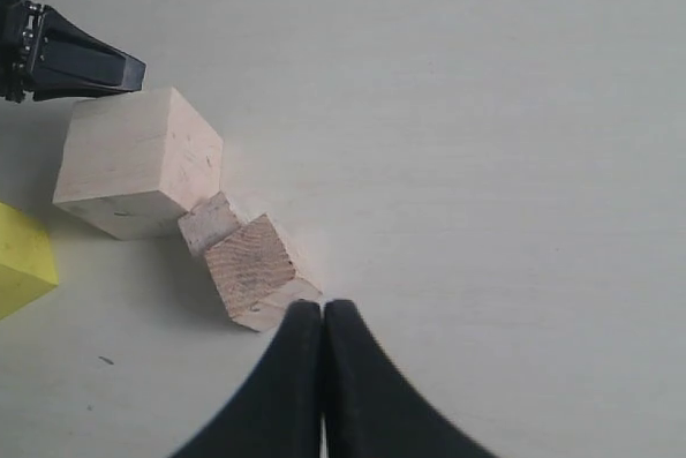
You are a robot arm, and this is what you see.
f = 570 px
Which side would I find the pale wooden cube at pixel (141,164) on relative to my fingers, left or right? -> The pale wooden cube at pixel (141,164) is positioned to the gripper's left.
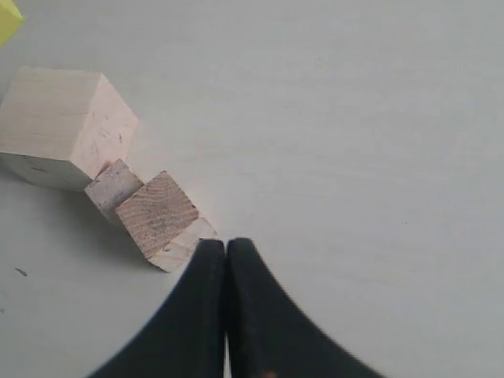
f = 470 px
Which side would I find the pale wooden cube at pixel (62,125) on relative to my fingers, left or right? -> The pale wooden cube at pixel (62,125) is positioned to the gripper's left.
